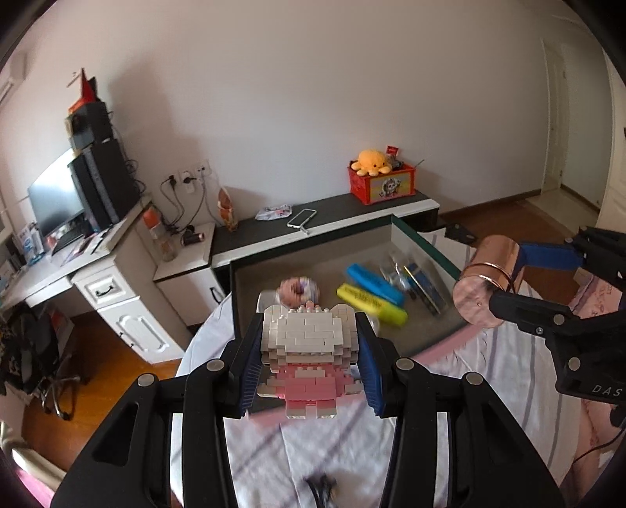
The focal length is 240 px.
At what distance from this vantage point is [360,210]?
45.45 inches

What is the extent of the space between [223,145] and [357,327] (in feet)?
3.882

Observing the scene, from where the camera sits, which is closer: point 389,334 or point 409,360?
point 409,360

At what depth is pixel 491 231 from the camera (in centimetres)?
147.5

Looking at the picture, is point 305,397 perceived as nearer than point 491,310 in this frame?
Yes

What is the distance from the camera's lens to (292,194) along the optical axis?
1.279 m

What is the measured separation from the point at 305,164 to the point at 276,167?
155mm

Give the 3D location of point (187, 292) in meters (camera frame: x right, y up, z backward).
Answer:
(-0.552, -0.163, -1.013)

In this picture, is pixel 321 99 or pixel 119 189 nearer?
pixel 119 189

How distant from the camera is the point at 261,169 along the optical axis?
1.162 meters

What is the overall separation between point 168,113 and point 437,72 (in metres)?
1.571

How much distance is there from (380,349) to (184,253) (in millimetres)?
1122

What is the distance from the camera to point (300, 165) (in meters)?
1.200

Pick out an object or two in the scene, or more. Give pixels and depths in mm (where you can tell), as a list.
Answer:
- shallow open box (314,251): 377 mm
- pink ring toy (299,292)
- yellow marker (371,308)
- blue marker (373,283): 321 mm
- striped white cover (488,376)

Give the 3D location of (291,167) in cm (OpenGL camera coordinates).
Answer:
(-8.3, 46.6, -119.5)

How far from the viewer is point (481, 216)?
164.9 cm

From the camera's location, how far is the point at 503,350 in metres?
0.205

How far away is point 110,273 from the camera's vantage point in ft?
2.246
